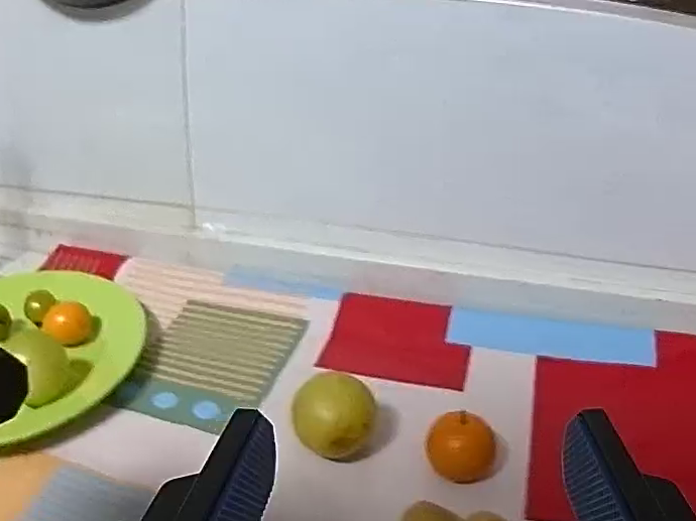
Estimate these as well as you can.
<question>Is the 5.7 cm opening of the gripper wide enough for the orange seen at (462, 448)?</question>
<answer>yes</answer>
<question>Which way across the photo must the big yellow-green fruit seen at (334, 407) be dragged so that it reaches the orange seen at (462, 448)? Answer right or left.</question>
<answer>right</answer>
<question>Relative to the lime-green plate seen at (104, 362), tell me if the big yellow-green fruit seen at (334, 407) is right or left in the image.</question>
<answer>right</answer>
<question>Which way must the green fruit seen at (47, 367) move to reach the big yellow-green fruit seen at (334, 407), left or right?</question>
<answer>right</answer>
<question>Is the big yellow-green fruit seen at (334, 407) too wide for the fingers, given they open to 2 cm?</question>
<answer>yes</answer>
